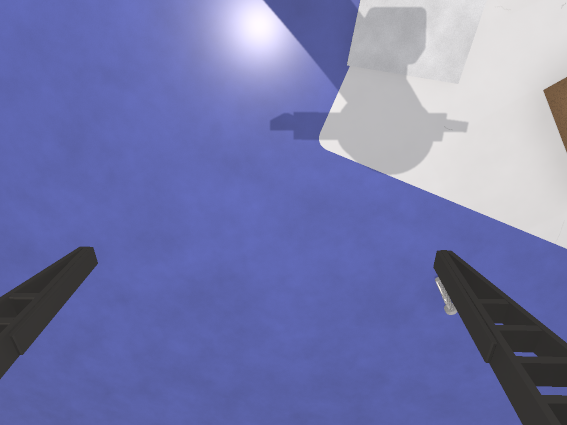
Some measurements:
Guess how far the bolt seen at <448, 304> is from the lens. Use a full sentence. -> Looking through the camera, the bolt seen at <448, 304> is about 0.449 m away.
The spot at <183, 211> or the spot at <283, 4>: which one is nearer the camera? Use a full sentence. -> Between the spot at <183, 211> and the spot at <283, 4>, the one more in the foreground is the spot at <283, 4>.
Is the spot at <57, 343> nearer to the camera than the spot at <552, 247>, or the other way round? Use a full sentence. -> When the spot at <552, 247> and the spot at <57, 343> are compared by distance to the camera, the closer is the spot at <552, 247>.
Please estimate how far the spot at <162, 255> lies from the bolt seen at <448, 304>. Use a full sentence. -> The segment joining the spot at <162, 255> and the bolt seen at <448, 304> has a length of 0.362 m.
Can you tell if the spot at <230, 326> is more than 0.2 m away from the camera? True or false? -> True.
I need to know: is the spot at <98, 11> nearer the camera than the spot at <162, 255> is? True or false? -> True.
